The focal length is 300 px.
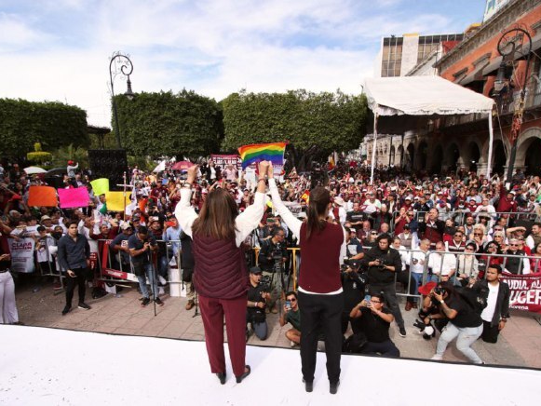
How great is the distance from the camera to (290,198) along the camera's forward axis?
11.1 meters

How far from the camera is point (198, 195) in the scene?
10746mm

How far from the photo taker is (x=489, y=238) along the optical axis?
616 cm

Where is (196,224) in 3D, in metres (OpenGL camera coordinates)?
(-0.55, -0.16, -2.23)

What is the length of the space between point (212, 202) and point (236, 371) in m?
1.31

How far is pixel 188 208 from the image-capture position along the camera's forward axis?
2.46 m

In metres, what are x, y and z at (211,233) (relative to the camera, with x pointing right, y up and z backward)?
(-0.42, -0.22, -2.16)

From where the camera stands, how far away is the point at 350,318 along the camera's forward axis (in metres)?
3.90

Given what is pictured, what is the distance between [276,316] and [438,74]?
30.6m

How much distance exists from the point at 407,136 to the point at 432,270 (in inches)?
1184

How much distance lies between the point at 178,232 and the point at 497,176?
16.1 m

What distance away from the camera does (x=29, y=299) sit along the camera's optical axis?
6.25m

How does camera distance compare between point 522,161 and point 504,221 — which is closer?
point 504,221

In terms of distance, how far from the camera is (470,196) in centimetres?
980

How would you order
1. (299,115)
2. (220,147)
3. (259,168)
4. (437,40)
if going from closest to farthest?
(259,168), (299,115), (220,147), (437,40)

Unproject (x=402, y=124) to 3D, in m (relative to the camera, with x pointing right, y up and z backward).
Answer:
(9.97, 5.92, -22.04)

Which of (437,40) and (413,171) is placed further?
(437,40)

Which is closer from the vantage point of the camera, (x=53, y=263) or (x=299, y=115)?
(x=53, y=263)

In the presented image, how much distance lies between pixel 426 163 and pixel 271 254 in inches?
1123

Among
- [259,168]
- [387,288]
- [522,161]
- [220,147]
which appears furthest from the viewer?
[220,147]

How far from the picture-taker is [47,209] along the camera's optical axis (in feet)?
29.9

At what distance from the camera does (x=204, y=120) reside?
25057 mm

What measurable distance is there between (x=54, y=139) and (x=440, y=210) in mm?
30446
